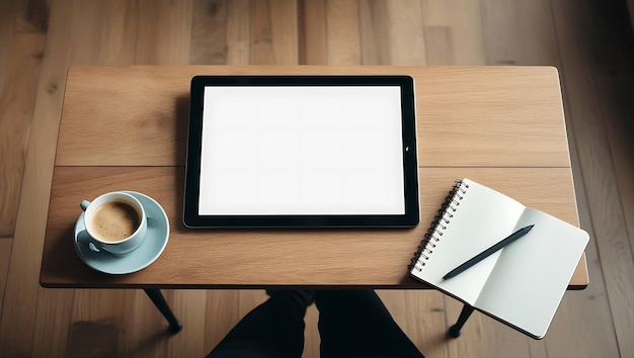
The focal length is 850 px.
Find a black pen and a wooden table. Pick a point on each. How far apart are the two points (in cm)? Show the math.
Black pen: at (488, 252), depth ≈ 106.6 cm
Wooden table: at (154, 159), depth ≈ 112.6 cm
Gap across the image ≈ 44.5 cm
Depth gap = 112.6 - 106.6 = 6.0 cm
Total distance = √(gap across the image² + depth gap²) = √(44.5² + 6.0²) = 44.9 cm
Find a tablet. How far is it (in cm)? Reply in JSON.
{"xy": [301, 151], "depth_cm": 110.9}
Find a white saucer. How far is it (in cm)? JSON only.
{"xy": [136, 255], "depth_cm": 107.3}
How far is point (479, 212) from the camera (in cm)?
109.0
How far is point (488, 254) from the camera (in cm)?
106.6
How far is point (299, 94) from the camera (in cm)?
112.5
